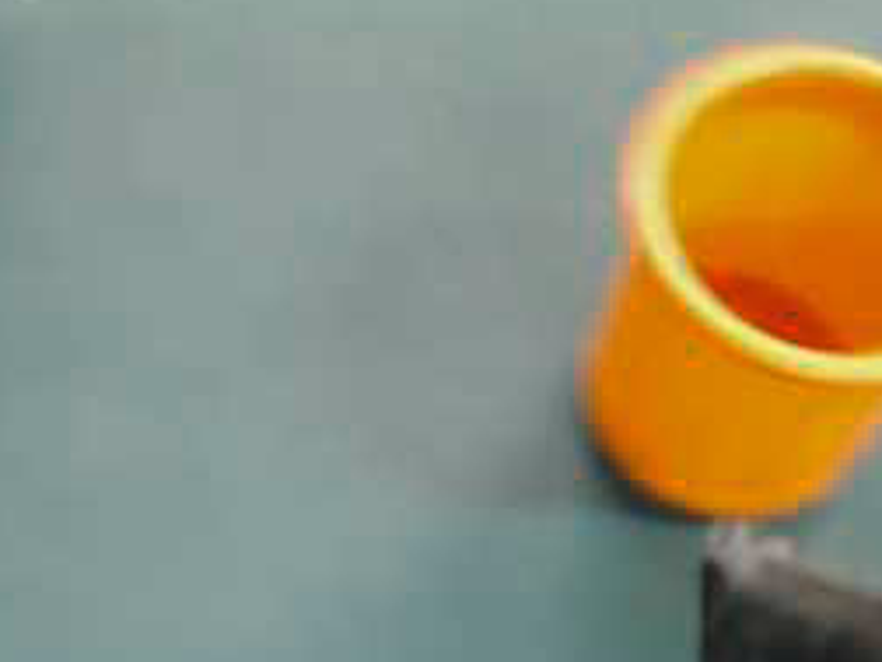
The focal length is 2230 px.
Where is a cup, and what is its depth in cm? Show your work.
Pixel: (827, 222)
Opposite edges: (777, 511), (852, 55)
Apparent span = sqrt((852 - 777)^2 + (511 - 55)^2) = 462 px
Actual span: about 7.6 cm
Distance from the camera = focal length * actual span / apparent span = 2230 * 7.6 / 462 = 36.7 cm
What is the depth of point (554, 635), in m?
0.369
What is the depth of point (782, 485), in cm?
36.8
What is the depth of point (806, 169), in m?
0.365
